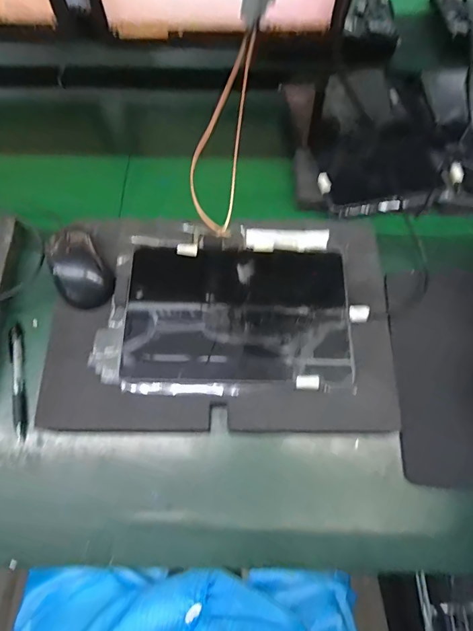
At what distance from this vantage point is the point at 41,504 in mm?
400

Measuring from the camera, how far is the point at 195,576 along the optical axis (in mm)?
435

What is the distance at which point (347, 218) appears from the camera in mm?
510

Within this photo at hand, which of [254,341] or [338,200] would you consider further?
[338,200]

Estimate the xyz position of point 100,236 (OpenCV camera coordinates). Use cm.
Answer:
(-17.0, -9.9, 48.5)

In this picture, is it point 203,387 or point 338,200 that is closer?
point 203,387

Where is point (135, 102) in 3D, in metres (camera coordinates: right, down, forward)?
(-0.177, -0.373, 0.679)

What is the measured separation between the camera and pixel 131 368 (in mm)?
417

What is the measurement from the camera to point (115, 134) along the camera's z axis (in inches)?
29.48

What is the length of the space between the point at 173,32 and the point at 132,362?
0.509 meters

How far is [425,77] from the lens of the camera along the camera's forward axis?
626 mm

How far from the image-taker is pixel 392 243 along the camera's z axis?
1.638ft

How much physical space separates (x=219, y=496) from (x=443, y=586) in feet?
1.099

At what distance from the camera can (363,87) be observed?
2.003ft

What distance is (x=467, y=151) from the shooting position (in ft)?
1.811

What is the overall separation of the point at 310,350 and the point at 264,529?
19.5 centimetres

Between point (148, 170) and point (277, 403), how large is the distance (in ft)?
1.223

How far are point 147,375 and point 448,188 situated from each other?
46.7cm

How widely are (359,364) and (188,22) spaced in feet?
1.812

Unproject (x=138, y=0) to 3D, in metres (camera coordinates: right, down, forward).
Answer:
(-0.140, -0.446, 0.549)

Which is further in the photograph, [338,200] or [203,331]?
[338,200]
